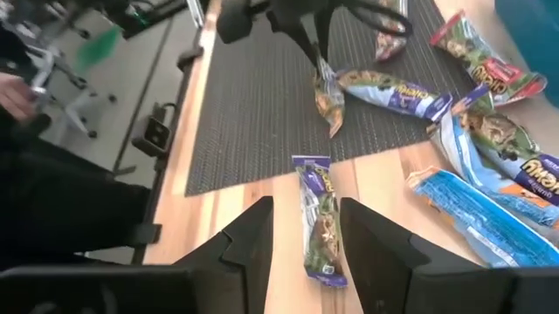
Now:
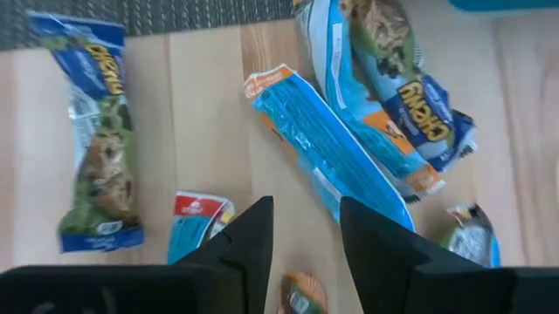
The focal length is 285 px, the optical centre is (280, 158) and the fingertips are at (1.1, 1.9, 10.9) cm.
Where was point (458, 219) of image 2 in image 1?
out of view
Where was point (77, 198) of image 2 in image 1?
[311, 249]
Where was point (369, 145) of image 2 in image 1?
[509, 204]
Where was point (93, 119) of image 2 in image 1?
[315, 207]
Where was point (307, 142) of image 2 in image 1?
[458, 210]
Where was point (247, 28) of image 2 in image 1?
[402, 149]
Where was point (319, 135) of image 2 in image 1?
[467, 204]
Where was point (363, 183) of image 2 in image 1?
[512, 234]
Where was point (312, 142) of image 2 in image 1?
[462, 209]
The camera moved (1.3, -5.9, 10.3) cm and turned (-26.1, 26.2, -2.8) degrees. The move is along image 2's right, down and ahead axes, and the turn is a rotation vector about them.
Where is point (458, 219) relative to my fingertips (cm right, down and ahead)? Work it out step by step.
Match in image 1: out of view, so can't triangulate
Estimated depth ~ 15.2 cm
Right of the camera = (x - centre x) * depth / focal length = (458 - 280) * 15.2 / 285 = 9.5 cm
Down from the camera = (y - centre y) * depth / focal length = (219 - 158) * 15.2 / 285 = 3.3 cm
From the fingertips = (right, down, depth) - fingertips = (9.5, 3.3, 15.2) - (1.1, 1.9, 10.9) = (8.4, 1.4, 4.3) cm
Would closing now pinch that exact spot? no
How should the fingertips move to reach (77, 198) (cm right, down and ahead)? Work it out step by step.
Match in image 1: (311, 249)
Lens distortion: small
With the camera's turn undone = (311, 249) rotated by (26.1, -26.2, 2.8) degrees = (174, 113)
Disparity in x = 174 - 77 = 97 px
Pixels from centre = 174 - 280 = -106 px
Depth = (focal length * move right - pixels from centre * move ahead) / disparity = (285 * 1.3 - (-106) * 10.3) / 97 = (370.5 - (-1091.8)) / 97 = 1462.3 / 97 = 15.1 cm
Right of the camera = (x - centre x) * depth / focal length = (77 - 280) * 15.1 / 285 = -10.8 cm
Down from the camera = (y - centre y) * depth / focal length = (198 - 158) * 15.1 / 285 = 2.1 cm
From the fingertips = (right, down, depth) - fingertips = (-10.8, 2.1, 15.1) - (1.1, 1.9, 10.9) = (-11.9, 0.2, 4.2) cm
Would closing now pinch that exact spot? no
